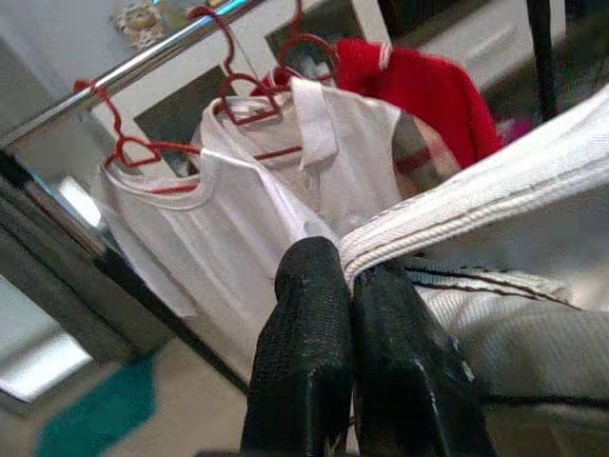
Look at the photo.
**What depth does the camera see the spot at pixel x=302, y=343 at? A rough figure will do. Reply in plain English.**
I'd say 6 cm.

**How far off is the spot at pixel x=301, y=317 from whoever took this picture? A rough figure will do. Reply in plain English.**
6 cm, roughly.

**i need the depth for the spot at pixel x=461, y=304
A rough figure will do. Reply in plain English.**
Its depth is about 9 cm.

